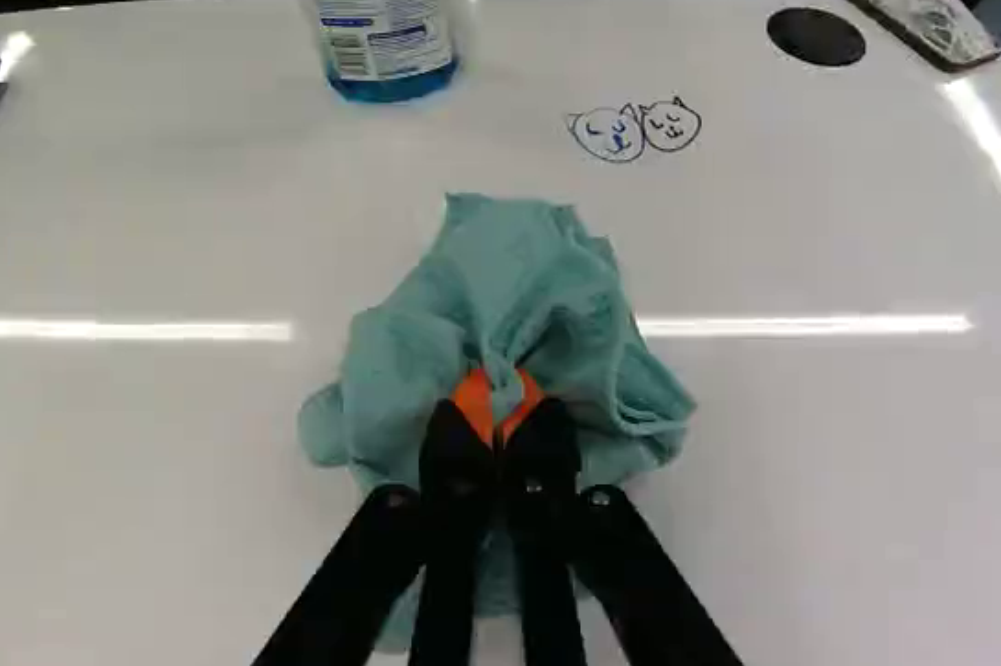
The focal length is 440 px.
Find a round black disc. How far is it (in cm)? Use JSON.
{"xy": [818, 37], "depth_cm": 40.5}
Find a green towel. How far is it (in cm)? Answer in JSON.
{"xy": [511, 287], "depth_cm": 15.8}
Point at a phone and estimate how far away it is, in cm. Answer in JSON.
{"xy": [948, 37], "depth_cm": 39.2}
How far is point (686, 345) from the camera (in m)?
0.268
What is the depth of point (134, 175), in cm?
33.0
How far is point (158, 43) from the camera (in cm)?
40.3
